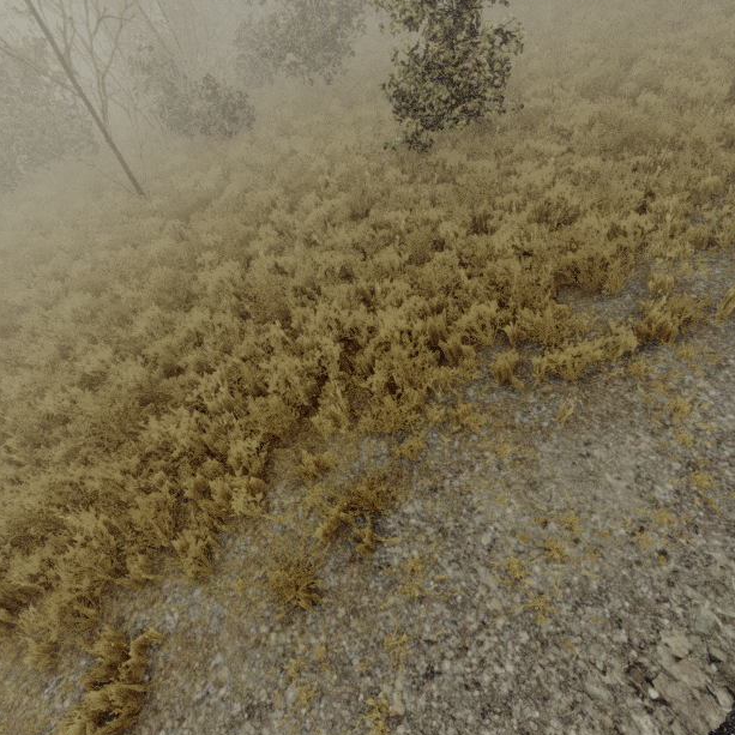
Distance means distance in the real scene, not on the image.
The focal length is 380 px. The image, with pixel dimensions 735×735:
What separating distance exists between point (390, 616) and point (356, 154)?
11079 mm

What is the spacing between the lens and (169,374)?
6063mm

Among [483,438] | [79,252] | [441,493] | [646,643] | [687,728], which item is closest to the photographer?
[687,728]

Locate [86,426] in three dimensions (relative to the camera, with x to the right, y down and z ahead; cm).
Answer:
(-357, 74, 482)

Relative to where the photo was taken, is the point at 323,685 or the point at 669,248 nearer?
the point at 323,685

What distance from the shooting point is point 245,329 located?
640 cm

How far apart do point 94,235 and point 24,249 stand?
71.5 inches

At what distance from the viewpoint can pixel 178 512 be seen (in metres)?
4.29

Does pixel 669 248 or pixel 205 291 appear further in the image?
pixel 205 291

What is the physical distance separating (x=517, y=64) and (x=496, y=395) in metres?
13.1

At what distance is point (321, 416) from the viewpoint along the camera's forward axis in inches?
179

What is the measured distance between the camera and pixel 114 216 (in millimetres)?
10421

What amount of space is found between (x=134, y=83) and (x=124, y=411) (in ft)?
54.0

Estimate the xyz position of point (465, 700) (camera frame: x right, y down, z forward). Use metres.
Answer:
(0.68, 2.31, 2.70)

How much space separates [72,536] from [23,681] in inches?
48.1

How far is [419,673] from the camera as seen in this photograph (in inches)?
112

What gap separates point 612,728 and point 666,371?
316cm

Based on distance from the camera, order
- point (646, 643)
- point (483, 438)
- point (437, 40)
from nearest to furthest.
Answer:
point (646, 643), point (483, 438), point (437, 40)

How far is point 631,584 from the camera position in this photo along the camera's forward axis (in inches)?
116

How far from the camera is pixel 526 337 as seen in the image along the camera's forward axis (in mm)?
4771

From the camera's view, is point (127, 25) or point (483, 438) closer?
point (483, 438)

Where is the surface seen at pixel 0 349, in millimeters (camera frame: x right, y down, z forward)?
(-6821, -337, 7006)

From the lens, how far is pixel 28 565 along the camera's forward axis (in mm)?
3829
